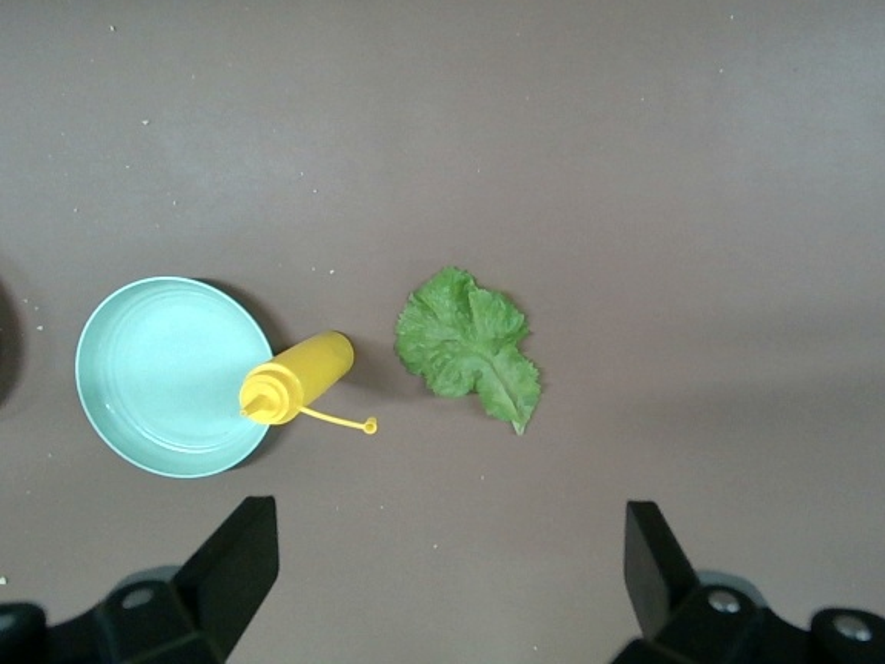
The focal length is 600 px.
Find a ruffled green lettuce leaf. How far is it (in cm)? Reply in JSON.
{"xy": [466, 346], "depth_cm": 55.7}
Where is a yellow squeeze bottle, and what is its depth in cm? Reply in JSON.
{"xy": [295, 375], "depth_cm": 44.3}
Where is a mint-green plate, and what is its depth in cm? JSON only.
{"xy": [166, 375], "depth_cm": 58.3}
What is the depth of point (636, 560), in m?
0.136
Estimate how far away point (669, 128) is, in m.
0.531
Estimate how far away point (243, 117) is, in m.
0.551
